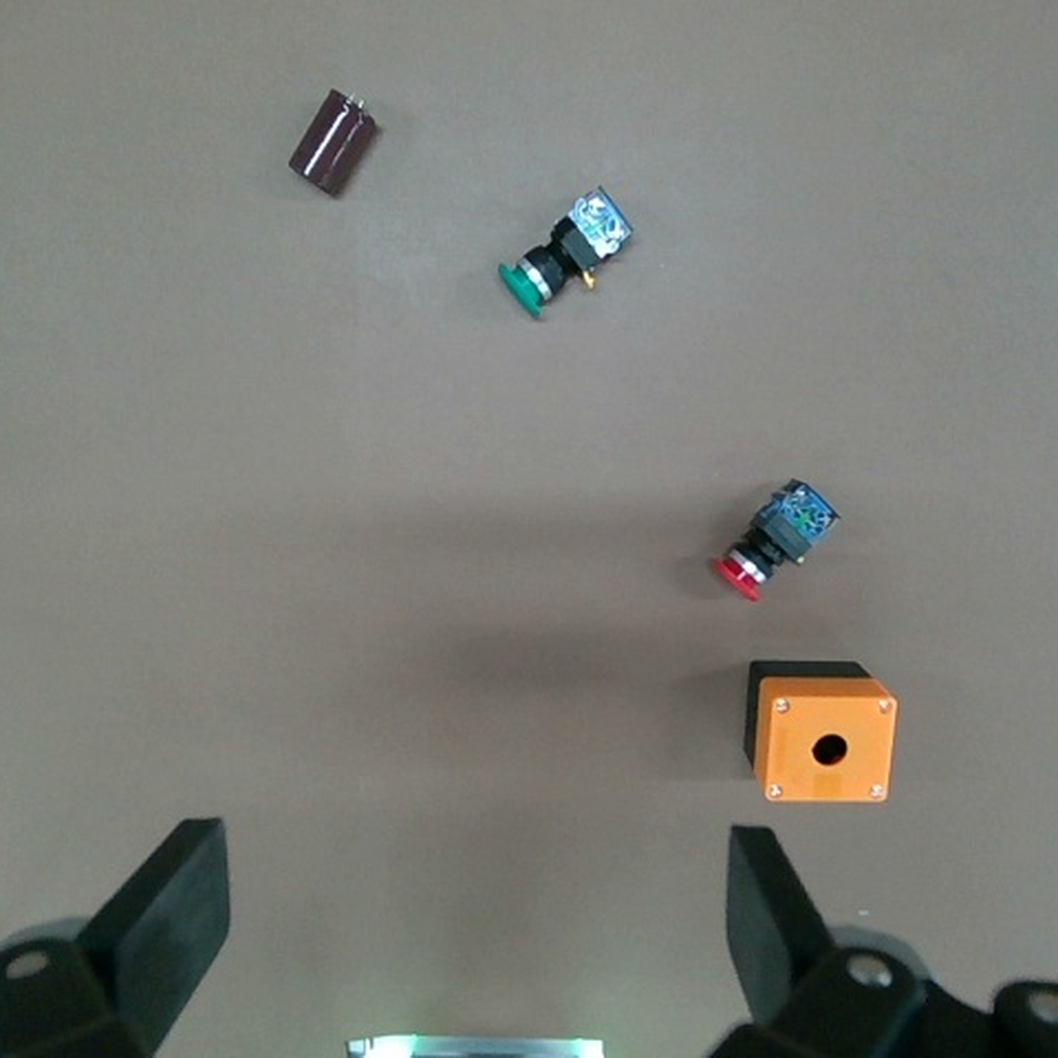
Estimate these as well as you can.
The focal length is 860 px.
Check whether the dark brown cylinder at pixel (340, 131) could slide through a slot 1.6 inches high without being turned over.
Yes.
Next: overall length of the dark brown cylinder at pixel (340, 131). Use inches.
2.1
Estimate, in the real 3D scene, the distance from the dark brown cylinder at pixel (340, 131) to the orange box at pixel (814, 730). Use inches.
18.0
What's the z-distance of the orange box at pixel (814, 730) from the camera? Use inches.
20.7
